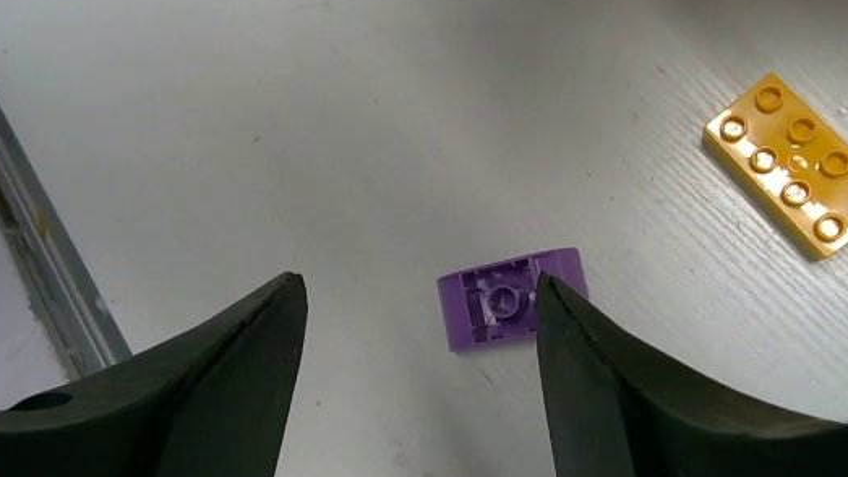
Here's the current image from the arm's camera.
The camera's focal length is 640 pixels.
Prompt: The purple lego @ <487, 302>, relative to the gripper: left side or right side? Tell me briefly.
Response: Right.

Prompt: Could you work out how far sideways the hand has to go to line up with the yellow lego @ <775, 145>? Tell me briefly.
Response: 124 mm right, roughly.

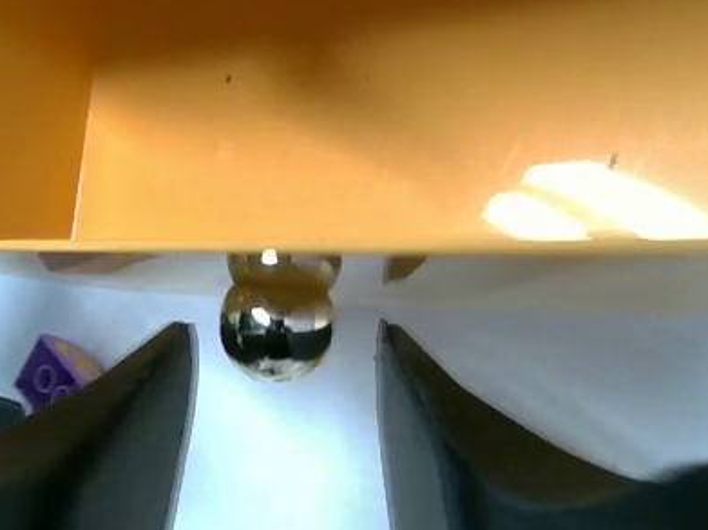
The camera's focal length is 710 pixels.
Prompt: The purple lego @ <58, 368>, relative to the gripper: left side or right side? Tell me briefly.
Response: Left.

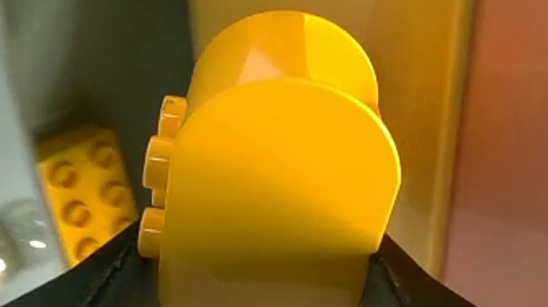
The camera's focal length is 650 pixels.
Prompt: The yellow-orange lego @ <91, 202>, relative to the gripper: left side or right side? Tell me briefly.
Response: Left.

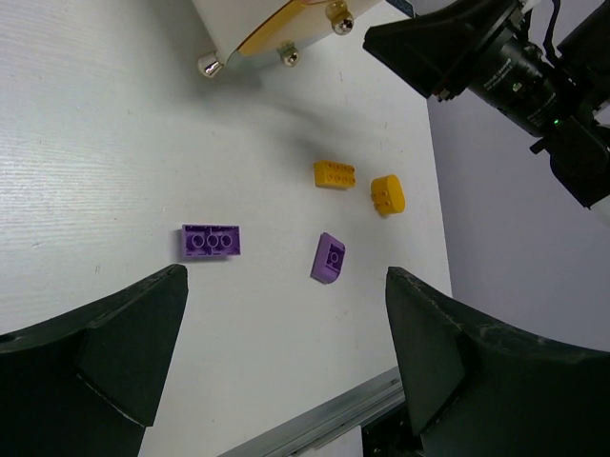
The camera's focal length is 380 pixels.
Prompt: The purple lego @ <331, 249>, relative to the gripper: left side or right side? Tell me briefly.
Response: Right.

